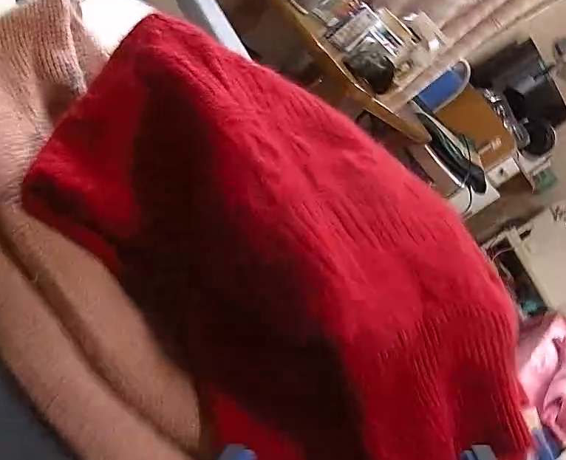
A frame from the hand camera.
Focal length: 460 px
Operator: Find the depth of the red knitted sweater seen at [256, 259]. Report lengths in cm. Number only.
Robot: 18.4
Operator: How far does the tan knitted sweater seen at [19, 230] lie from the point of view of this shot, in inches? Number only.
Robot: 7.3
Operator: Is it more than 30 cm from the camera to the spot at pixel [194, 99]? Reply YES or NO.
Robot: NO
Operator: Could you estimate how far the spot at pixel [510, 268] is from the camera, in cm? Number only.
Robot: 244.9
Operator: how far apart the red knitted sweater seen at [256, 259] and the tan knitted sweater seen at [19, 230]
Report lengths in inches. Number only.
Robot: 4.5
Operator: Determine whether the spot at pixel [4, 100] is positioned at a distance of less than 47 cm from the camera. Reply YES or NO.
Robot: YES
